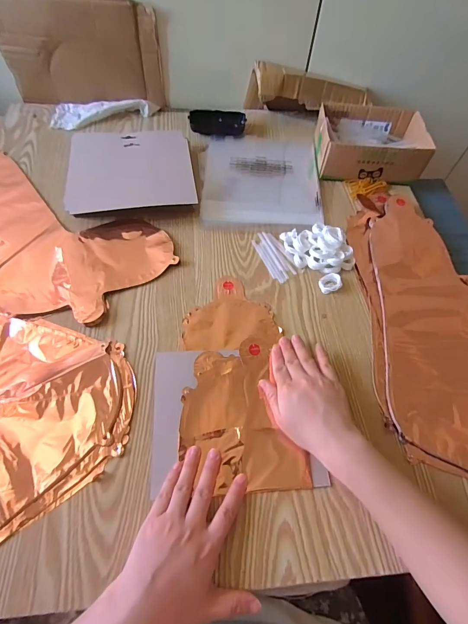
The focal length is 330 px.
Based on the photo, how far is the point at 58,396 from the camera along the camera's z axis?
389mm

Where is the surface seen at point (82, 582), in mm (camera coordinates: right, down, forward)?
(-142, 253, 311)

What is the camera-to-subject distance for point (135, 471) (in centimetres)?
36.0

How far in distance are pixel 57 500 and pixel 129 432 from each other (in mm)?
92

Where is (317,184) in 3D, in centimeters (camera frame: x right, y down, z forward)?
(14.9, -22.7, 59.3)

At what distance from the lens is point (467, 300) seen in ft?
1.553

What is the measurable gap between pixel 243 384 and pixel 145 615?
0.742ft

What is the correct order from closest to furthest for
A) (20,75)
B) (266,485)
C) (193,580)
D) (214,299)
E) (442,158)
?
(193,580) → (266,485) → (214,299) → (20,75) → (442,158)

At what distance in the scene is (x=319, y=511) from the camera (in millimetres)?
350

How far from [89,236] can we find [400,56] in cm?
82.8

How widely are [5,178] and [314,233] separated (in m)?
0.536

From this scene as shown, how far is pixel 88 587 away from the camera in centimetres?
31.0

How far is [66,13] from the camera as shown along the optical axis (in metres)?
0.562

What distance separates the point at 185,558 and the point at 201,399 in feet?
0.496

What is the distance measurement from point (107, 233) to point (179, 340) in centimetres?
22.4

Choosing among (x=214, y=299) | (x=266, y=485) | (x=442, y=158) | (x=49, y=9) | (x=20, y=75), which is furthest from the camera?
(x=442, y=158)

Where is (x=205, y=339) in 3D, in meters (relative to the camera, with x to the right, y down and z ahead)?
(-0.038, 0.037, 0.438)

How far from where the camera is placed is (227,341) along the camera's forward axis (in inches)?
17.18

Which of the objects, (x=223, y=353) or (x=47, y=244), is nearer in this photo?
(x=223, y=353)

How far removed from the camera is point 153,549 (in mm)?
300

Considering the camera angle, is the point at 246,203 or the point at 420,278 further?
the point at 246,203

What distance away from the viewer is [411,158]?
0.580 meters

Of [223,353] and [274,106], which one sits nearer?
[223,353]
